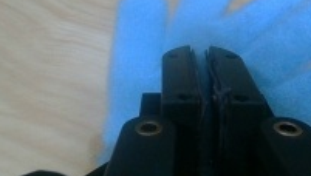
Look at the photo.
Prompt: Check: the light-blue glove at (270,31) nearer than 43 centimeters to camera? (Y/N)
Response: Y

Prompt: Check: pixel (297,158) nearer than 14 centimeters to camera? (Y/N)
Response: Y

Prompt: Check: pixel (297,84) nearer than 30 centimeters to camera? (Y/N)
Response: Y

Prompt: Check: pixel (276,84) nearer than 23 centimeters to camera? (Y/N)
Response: Y

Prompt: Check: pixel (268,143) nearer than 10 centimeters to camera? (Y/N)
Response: Y

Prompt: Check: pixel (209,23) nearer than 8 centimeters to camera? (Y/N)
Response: N

